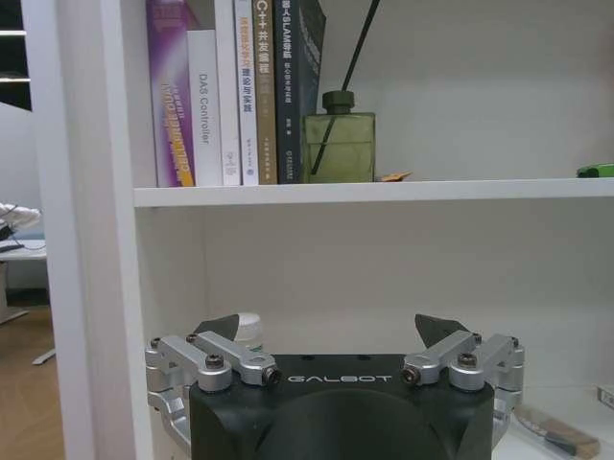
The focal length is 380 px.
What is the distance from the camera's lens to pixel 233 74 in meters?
0.404

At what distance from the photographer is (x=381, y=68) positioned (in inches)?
22.97

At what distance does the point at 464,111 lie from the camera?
590 millimetres

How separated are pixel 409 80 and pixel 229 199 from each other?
380 mm

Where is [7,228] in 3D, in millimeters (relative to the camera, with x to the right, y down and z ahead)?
(-2163, -50, 2693)

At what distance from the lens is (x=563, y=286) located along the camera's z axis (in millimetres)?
621

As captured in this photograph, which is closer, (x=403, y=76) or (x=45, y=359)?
(x=403, y=76)

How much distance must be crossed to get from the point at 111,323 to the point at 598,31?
2.981ft

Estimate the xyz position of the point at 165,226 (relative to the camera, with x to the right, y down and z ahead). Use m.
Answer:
(-0.171, -0.011, 0.451)

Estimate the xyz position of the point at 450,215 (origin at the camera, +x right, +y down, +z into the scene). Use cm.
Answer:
(22.8, -3.3, 60.9)

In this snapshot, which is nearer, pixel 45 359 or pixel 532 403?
pixel 532 403

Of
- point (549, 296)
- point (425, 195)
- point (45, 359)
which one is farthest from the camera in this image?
point (45, 359)

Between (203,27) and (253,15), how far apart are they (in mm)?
209

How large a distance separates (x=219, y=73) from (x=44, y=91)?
37.1 cm

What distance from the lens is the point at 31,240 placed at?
9.711ft

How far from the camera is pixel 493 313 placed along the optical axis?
0.626 m

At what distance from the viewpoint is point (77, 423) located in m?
0.647

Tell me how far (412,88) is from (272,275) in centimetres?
36.8

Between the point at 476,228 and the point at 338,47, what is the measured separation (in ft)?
1.181

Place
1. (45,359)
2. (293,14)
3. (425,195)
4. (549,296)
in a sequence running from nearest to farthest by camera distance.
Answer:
(425,195), (293,14), (549,296), (45,359)

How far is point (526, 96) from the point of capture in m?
0.587

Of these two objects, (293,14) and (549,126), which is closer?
(293,14)

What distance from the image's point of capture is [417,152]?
0.598 m
